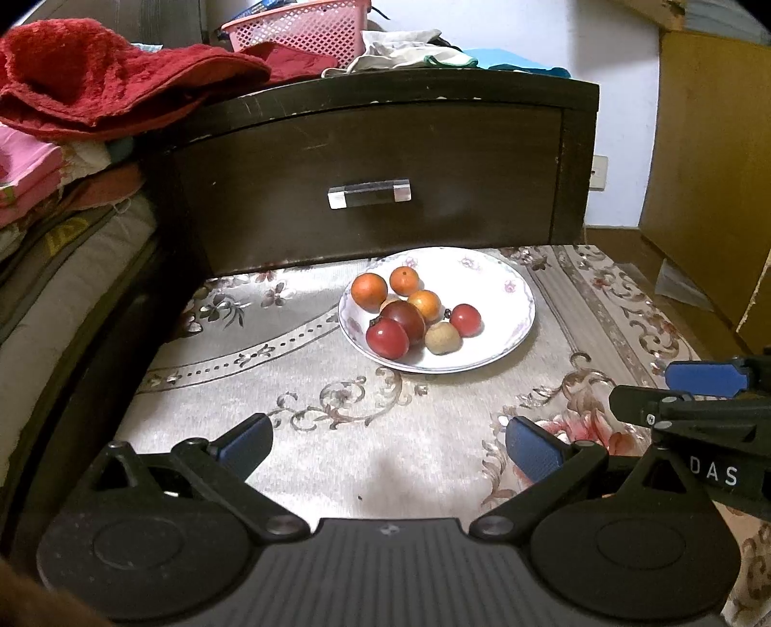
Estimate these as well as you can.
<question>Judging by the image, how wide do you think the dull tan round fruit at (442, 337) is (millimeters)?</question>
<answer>Around 29 millimeters, I'd say.</answer>
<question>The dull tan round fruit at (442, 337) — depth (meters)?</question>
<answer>Approximately 0.292 meters.</answer>
